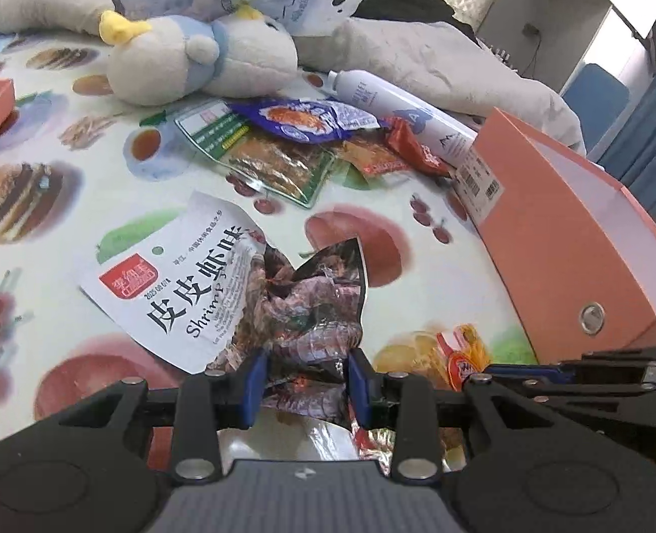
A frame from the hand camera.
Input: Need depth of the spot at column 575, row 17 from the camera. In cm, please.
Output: 141.1 cm
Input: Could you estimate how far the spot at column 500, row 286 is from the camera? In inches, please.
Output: 12.3 in
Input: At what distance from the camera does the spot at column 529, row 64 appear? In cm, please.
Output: 181.8 cm
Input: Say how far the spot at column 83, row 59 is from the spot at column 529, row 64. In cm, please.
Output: 232.6 cm
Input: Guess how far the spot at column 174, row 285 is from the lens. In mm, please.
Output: 210 mm
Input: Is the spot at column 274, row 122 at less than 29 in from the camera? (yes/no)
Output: yes
